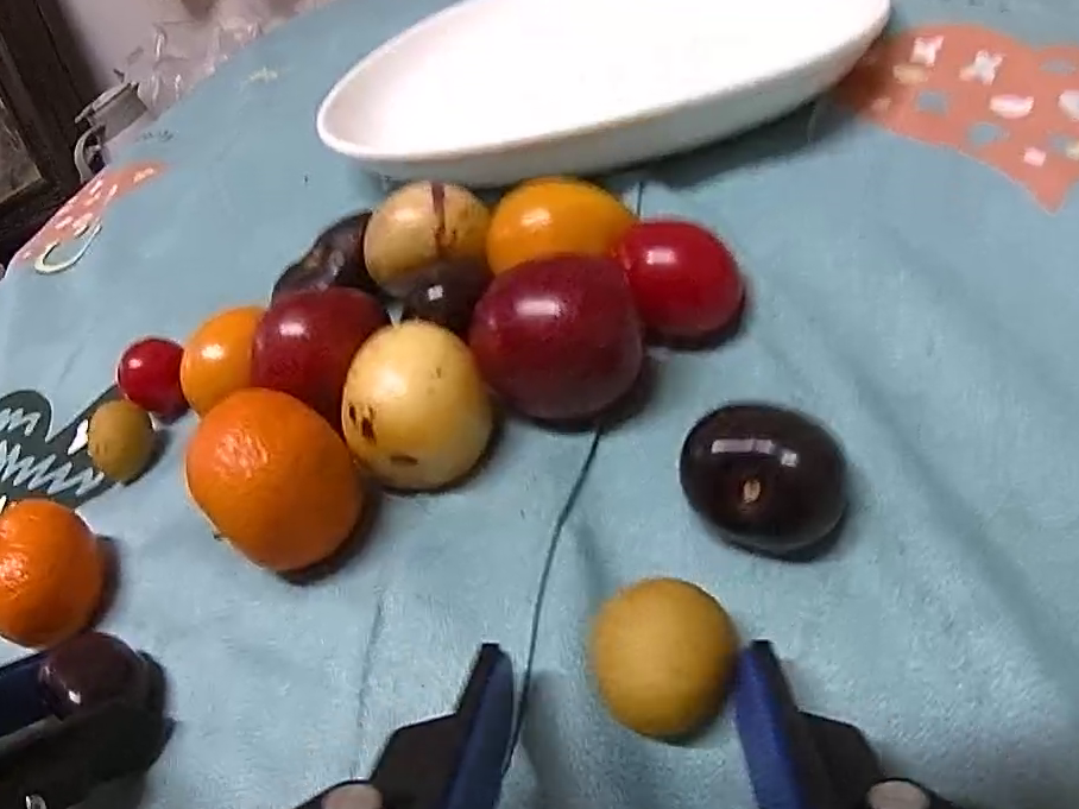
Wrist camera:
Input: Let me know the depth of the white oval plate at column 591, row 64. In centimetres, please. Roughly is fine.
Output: 30cm
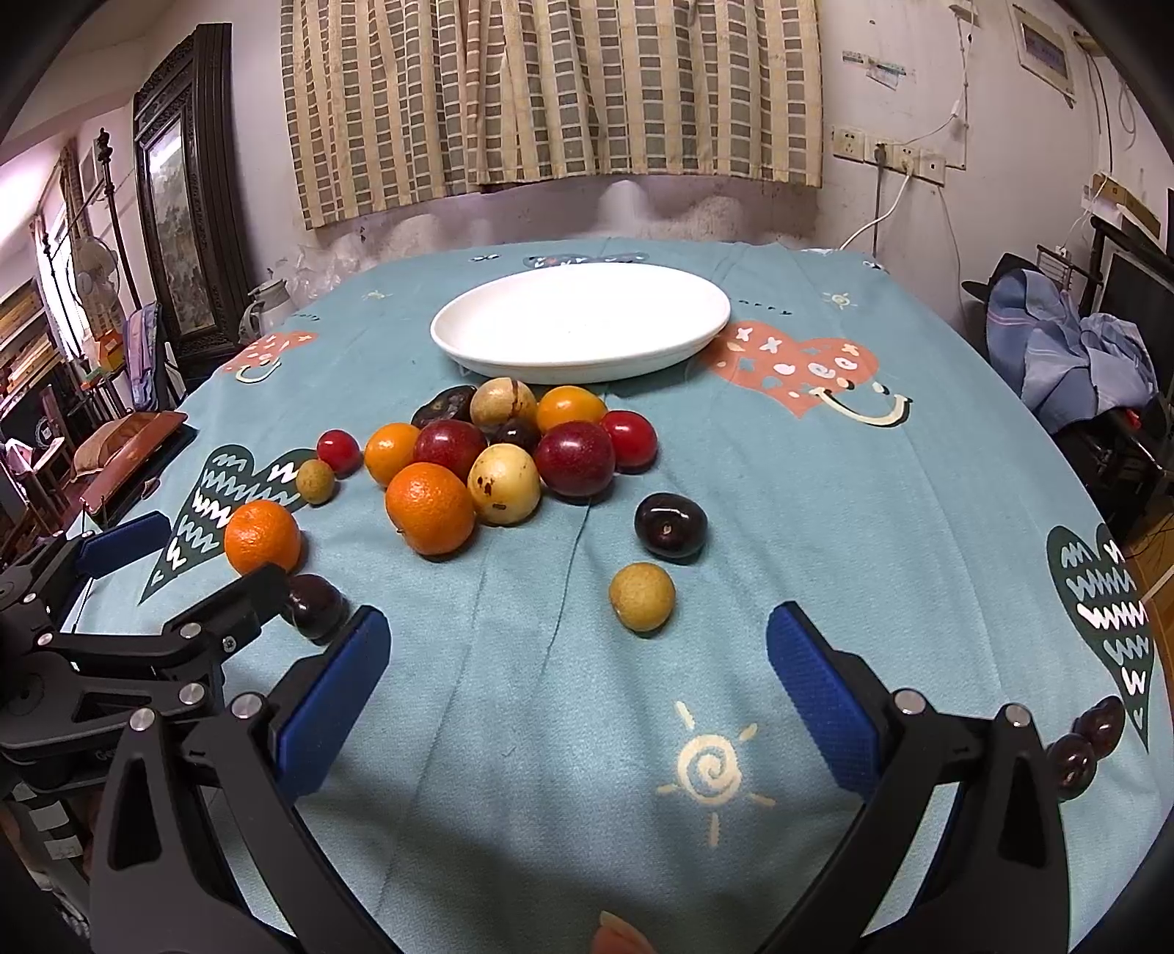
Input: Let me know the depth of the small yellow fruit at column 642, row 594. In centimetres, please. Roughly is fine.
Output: 16cm
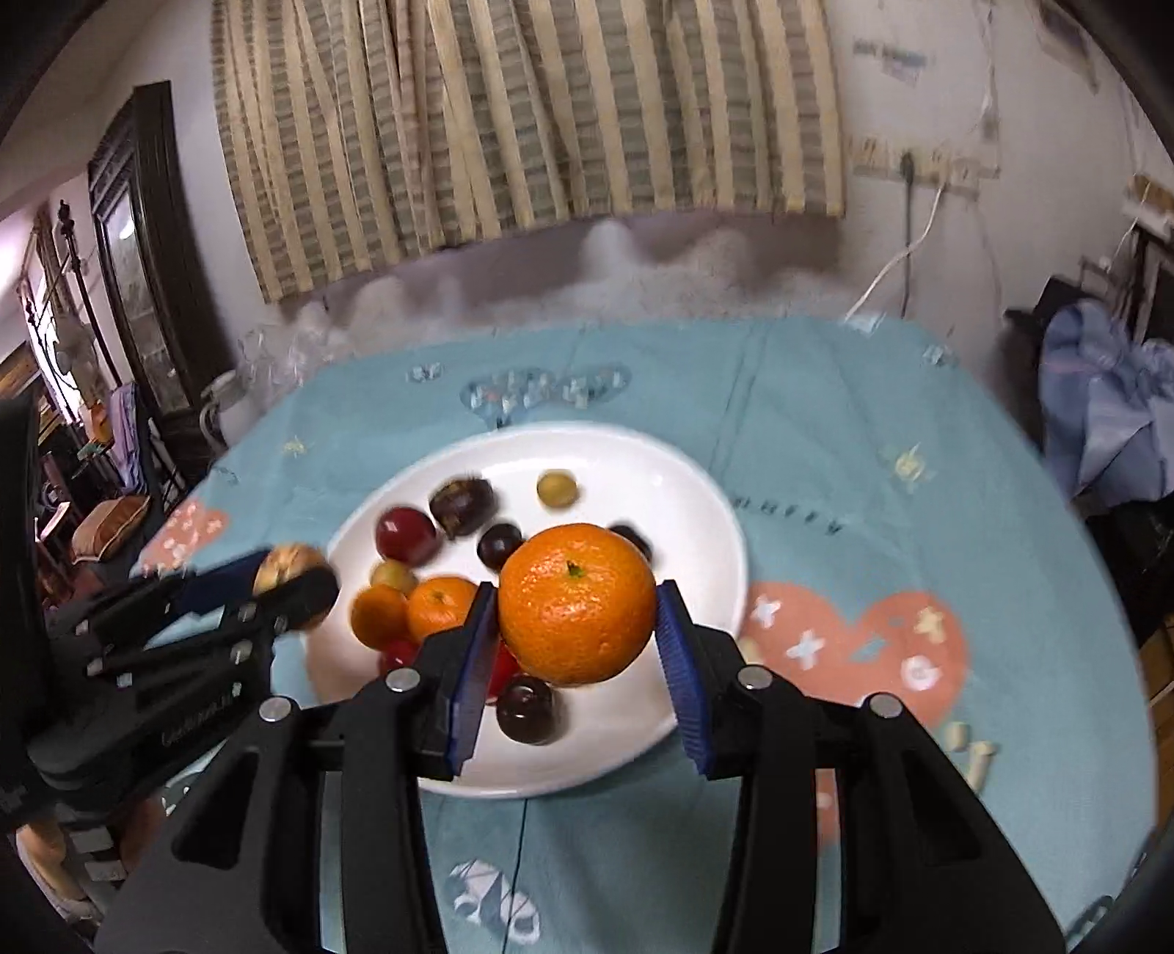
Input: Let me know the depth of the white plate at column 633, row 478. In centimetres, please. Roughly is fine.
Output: 29cm
